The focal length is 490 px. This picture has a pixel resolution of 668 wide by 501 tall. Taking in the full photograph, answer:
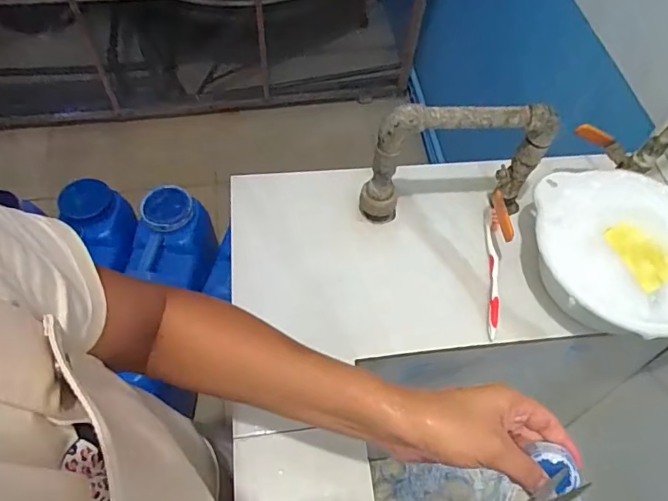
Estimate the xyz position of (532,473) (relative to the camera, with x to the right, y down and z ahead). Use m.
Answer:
(0.133, 0.149, 0.327)

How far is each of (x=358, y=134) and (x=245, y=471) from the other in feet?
5.447

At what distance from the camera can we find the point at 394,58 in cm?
225.5

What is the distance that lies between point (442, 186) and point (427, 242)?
102 mm

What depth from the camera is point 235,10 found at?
1.624 meters

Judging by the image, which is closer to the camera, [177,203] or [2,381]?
[2,381]

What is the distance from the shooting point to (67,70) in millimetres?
1936

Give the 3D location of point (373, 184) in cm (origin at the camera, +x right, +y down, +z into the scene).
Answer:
(4.8, -7.8, 58.7)

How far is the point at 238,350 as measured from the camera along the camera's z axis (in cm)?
36.5

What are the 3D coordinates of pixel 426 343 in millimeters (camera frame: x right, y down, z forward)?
(104, 104, 551)

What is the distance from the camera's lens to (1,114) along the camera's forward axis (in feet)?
6.166

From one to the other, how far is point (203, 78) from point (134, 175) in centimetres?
46.4

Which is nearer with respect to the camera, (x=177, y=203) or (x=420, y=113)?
(x=420, y=113)

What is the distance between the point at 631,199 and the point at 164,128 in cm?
167.5

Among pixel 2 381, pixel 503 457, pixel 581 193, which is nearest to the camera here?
pixel 2 381

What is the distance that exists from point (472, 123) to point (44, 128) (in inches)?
73.03

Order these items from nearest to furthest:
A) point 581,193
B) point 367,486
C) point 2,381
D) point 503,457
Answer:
point 2,381
point 503,457
point 367,486
point 581,193

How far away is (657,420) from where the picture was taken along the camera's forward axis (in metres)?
0.624

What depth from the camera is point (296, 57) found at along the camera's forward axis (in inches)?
85.22

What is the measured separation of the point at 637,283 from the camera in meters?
0.504

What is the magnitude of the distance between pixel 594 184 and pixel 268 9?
1472 mm

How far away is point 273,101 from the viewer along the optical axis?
1.925 m
